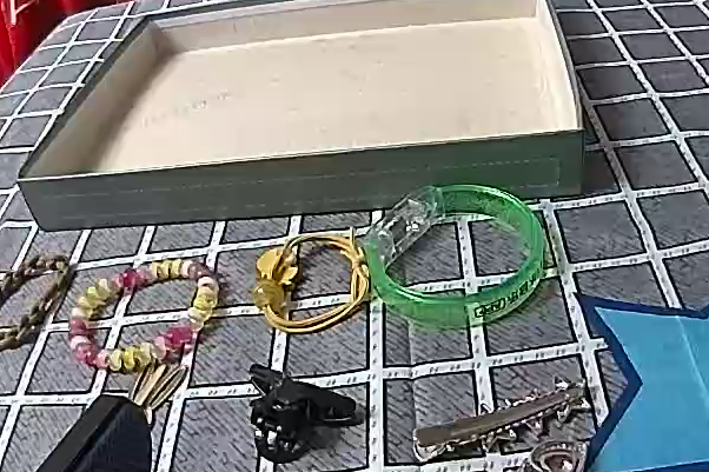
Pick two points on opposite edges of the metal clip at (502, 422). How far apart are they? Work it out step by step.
Physical span ≈ 6.2 cm
Edge pixels: (415, 453), (587, 394)
Span in pixels = √((587 − 415)² + (453 − 394)²) = 182 px
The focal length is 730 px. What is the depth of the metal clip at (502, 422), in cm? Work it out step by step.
Depth = focal length × physical span ÷ span in pixels = 730 × 6.2 ÷ 182 = 24.9 cm
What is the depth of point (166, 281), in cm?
31.3
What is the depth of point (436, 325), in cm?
28.0
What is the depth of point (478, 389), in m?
0.254
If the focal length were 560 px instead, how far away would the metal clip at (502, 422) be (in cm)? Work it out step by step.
Depth = focal length × physical span ÷ span in pixels = 560 × 6.2 ÷ 182 = 19.1 cm
